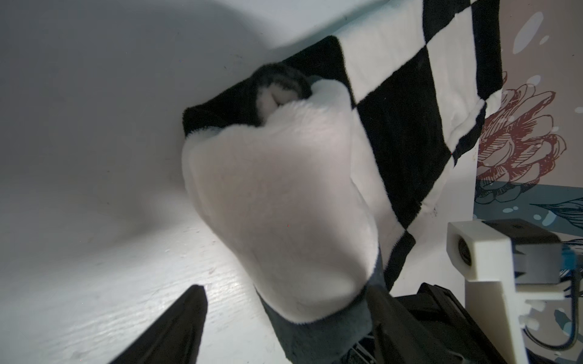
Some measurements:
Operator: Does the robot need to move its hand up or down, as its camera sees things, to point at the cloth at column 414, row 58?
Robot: up
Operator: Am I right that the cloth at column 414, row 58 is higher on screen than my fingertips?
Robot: yes
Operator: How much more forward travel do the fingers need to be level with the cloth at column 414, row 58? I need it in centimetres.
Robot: 20.6
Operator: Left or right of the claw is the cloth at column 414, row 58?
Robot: right
